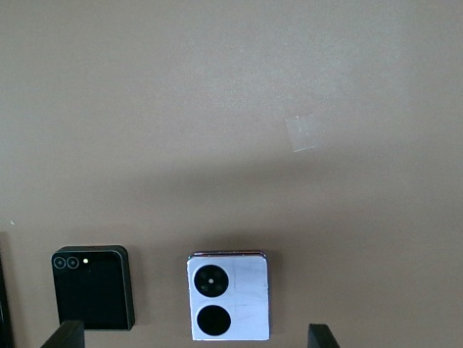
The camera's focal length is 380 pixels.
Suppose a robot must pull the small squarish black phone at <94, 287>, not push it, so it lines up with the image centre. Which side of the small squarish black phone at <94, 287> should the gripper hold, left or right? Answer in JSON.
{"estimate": "right"}
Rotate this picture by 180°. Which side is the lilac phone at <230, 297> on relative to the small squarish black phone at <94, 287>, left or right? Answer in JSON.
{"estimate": "left"}
